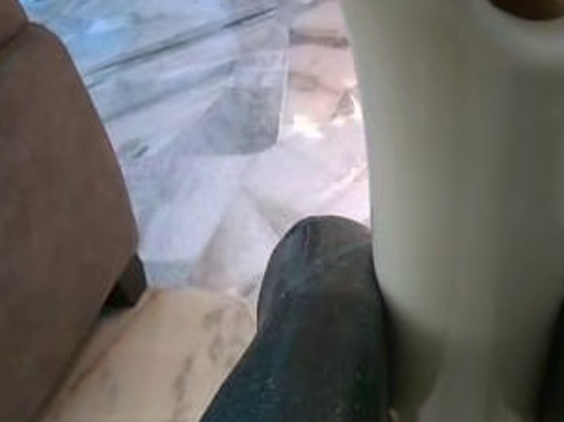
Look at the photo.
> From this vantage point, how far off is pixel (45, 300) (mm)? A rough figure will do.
~965 millimeters.
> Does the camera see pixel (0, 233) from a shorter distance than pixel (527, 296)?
No.
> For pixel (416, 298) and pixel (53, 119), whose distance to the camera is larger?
Pixel (53, 119).
